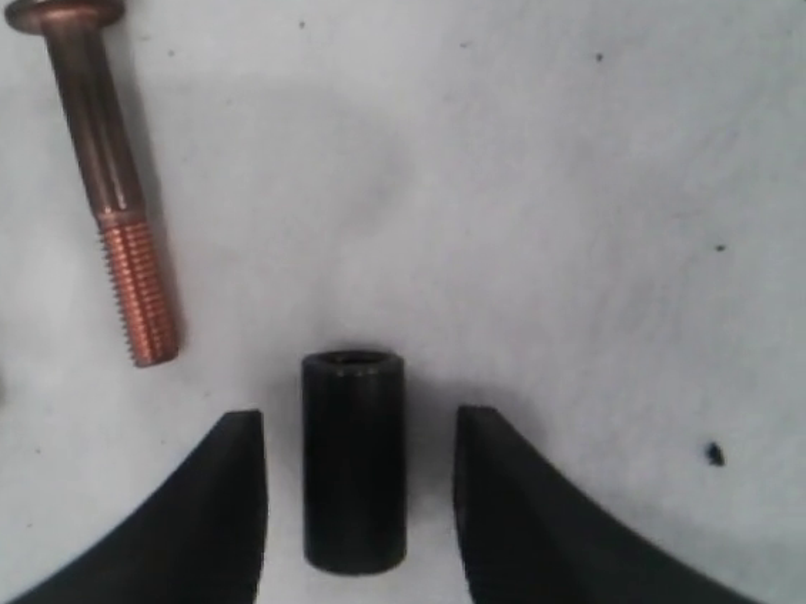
Q: how long is the sleeve
Answer in centimetres. Round it.
A: 4 cm
Q: Would you mind estimating how wide the sleeve is in centimetres? Round it.
A: 2 cm
Q: Range to the loose bolt in centimetres? Round it.
A: 13 cm
